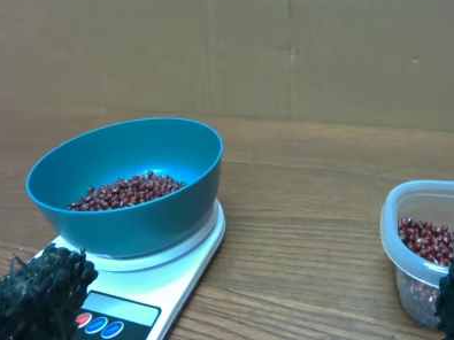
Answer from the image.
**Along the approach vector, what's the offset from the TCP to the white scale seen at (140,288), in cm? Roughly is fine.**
Around 15 cm to go.

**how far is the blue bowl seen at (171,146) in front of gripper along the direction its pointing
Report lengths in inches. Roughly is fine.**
11 in along the approach axis.

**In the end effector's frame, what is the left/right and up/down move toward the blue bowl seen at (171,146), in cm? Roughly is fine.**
Move 11 cm to the left and 11 cm down.

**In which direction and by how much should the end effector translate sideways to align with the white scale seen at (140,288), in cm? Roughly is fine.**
10 cm to the left, approximately.

